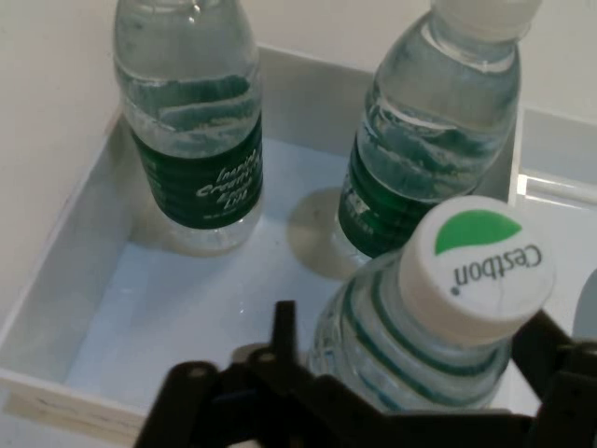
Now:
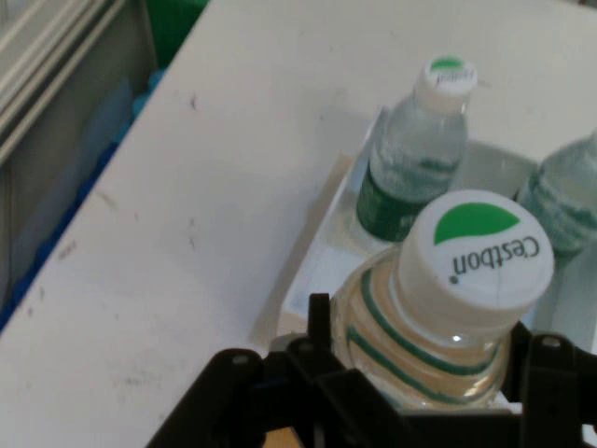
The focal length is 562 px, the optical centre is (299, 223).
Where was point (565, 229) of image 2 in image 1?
[426, 168]
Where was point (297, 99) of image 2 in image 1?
[88, 45]
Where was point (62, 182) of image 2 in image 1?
out of view
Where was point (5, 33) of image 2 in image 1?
out of view
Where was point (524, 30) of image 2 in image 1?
out of view
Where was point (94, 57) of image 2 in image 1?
out of view
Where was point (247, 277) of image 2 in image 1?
[5, 309]
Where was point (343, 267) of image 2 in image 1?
[153, 271]
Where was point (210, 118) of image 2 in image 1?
out of view
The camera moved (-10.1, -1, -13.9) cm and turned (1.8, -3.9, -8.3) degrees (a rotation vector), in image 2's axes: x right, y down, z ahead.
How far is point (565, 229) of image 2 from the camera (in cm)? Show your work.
Match in image 1: (426, 168)
Lens distortion: small
Corrected for the turn = (426, 168) rotated by (-1.8, 3.9, 8.3) degrees = (472, 207)
Disparity in x = 472 - 565 = -93 px
Pixels from centre = 472 - 299 = 173 px
Depth = (focal length * move right - pixels from centre * move ahead) / disparity = (562 * (-10.1) - 173 * (-13.9)) / (-93) = (-5676.2 - (-2404.7)) / (-93) = -3271.5 / (-93) = 35.2 cm
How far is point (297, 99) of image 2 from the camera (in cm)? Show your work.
Match in image 1: (88, 45)
Lens distortion: small
Corrected for the turn = (88, 45) rotated by (-1.8, 3.9, 8.3) degrees = (158, 43)
Disparity in x = 158 - 297 = -139 px
Pixels from centre = 158 - 299 = -141 px
Depth = (focal length * move right - pixels from centre * move ahead) / disparity = (562 * (-10.1) - (-141) * (-13.9)) / (-139) = (-5676.2 - 1959.9) / (-139) = -7636.1 / (-139) = 54.9 cm
